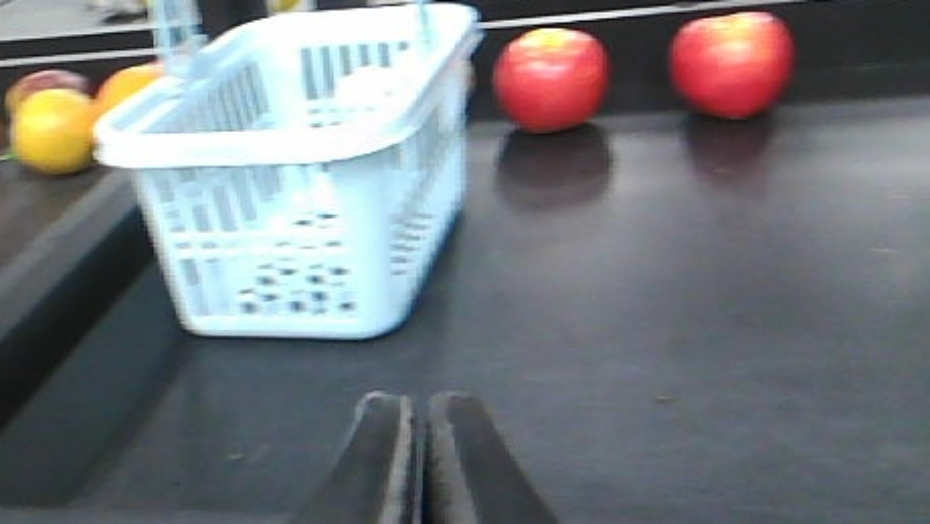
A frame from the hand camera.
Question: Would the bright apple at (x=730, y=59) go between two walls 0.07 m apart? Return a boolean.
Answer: false

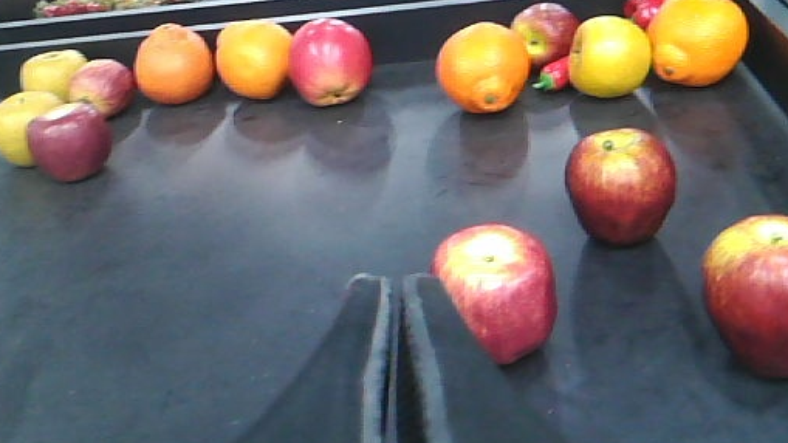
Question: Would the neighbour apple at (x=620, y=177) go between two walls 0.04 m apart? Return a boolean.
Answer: false

